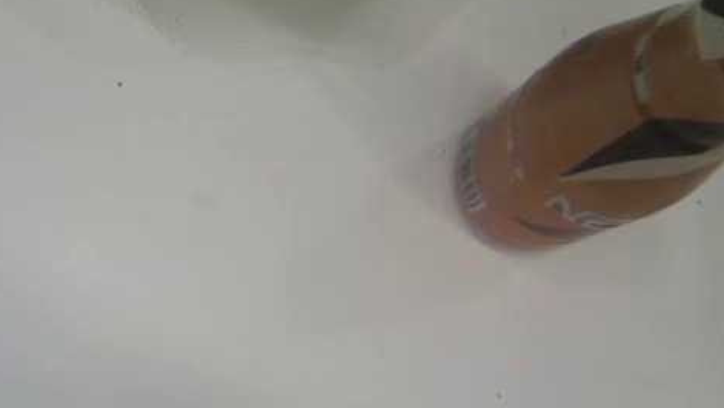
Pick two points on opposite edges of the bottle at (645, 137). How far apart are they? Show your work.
Physical size ≈ 5.1 cm
Opposite edges: (594, 34), (677, 201)
Size in the image = √((677 - 594)² + (201 - 34)²) = 186 px
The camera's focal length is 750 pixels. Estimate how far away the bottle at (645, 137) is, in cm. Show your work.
Distance from the camera = focal length × physical size / size in the image = 750 × 5.1 / 186 = 20.6 cm
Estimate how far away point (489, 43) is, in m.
0.298
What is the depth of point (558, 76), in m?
0.215
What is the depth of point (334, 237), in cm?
28.3
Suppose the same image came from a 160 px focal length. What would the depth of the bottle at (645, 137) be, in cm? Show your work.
Distance from the camera = focal length × physical size / size in the image = 160 × 5.1 / 186 = 4.4 cm
